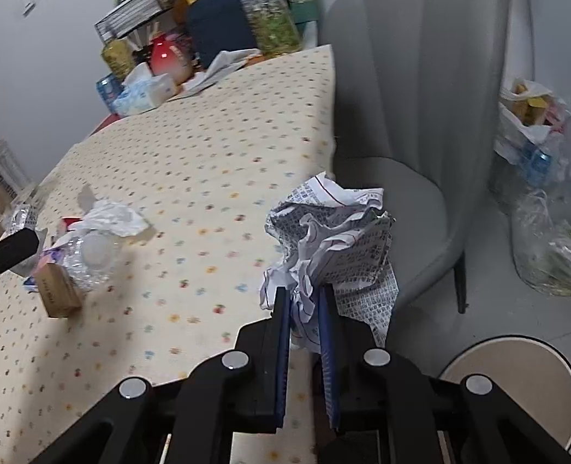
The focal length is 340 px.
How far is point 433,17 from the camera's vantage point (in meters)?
0.463

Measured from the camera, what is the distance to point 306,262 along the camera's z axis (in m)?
0.124

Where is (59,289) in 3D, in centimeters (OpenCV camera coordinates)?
(-20.8, 5.6, 25.5)

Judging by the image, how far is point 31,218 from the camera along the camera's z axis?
0.186 metres

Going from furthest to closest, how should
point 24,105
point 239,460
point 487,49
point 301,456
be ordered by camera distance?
1. point 24,105
2. point 487,49
3. point 301,456
4. point 239,460

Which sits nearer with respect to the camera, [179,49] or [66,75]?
[179,49]

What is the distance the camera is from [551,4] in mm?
570

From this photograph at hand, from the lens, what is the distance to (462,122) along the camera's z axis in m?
0.441

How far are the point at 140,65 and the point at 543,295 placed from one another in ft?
4.060

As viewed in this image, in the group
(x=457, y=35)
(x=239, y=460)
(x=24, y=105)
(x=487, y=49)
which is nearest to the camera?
(x=239, y=460)

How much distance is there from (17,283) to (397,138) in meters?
0.778

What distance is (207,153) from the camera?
1.323 ft

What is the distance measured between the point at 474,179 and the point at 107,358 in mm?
511

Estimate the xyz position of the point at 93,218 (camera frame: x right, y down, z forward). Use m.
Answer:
(-0.211, -0.012, 0.325)

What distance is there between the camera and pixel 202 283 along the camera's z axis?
0.249 metres

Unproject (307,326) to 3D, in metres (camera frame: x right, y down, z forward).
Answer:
(0.008, 0.035, 0.122)

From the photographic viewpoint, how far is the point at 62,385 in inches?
8.54

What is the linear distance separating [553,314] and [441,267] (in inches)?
22.01

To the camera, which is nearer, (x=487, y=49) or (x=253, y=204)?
(x=253, y=204)

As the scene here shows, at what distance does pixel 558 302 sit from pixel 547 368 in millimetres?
538

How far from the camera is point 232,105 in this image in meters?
0.493

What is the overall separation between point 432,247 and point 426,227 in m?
0.047

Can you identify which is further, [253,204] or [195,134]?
[195,134]
